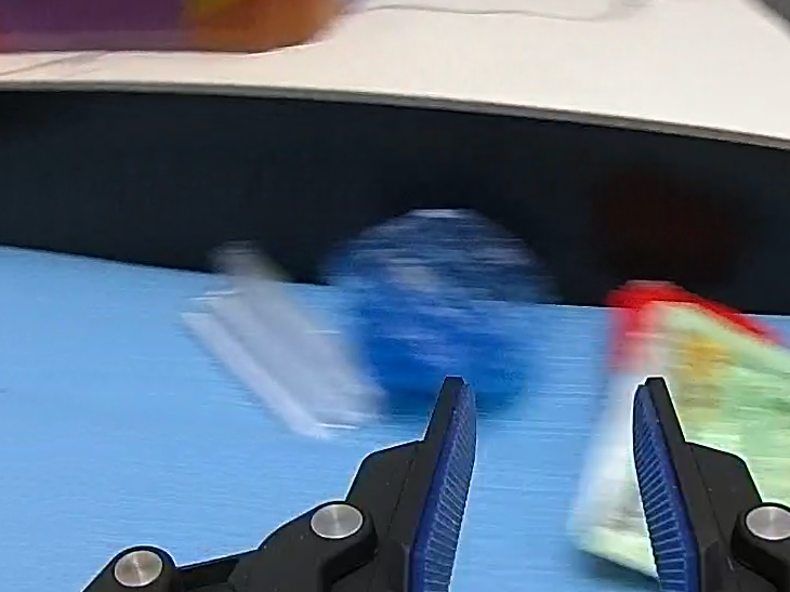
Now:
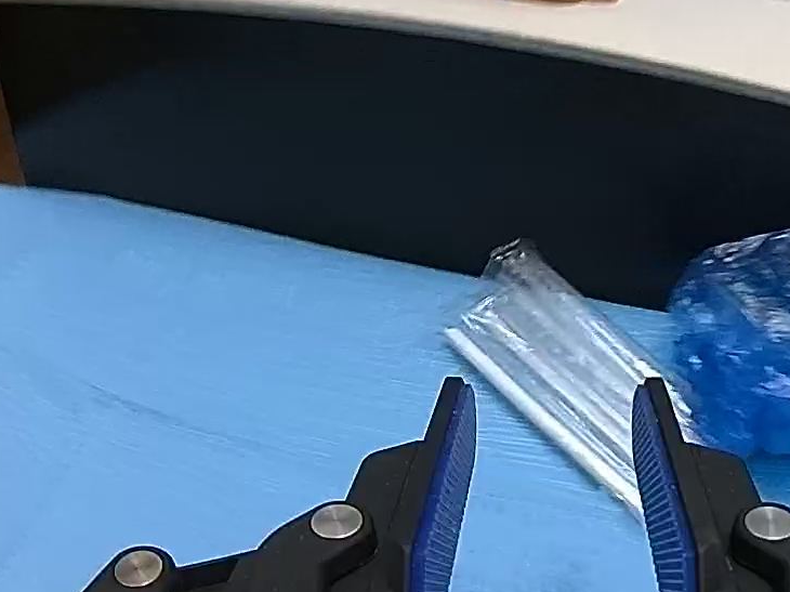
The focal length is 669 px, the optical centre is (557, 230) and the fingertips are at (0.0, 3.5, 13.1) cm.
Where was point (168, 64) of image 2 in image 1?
[2, 132]
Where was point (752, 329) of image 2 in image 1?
[413, 295]
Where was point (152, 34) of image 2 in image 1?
out of view
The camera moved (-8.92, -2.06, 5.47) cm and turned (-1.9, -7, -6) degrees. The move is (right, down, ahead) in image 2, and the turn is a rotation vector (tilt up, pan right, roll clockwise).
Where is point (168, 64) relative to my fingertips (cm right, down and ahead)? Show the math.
Match in image 1: (2, 132)
Lens distortion: too large to triangulate
Depth by eye ≈ 22.2 cm
Right of the camera ≈ -15.1 cm
Down from the camera ≈ -6.4 cm
Offset = (right, down, depth) − fingertips = (-15.1, -6.4, 22.2) − (0.0, 3.5, 13.1) = (-15.1, -9.9, 9.1) cm
Between the fingers? no
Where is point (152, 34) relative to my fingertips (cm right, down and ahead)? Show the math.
Match in image 1: out of view, so can't triangulate
Depth by eye ≈ 21.6 cm
Right of the camera ≈ -15.7 cm
Down from the camera ≈ -7.6 cm
Offset = (right, down, depth) − fingertips = (-15.7, -7.6, 21.6) − (0.0, 3.5, 13.1) = (-15.7, -11.1, 8.5) cm
Between the fingers? no
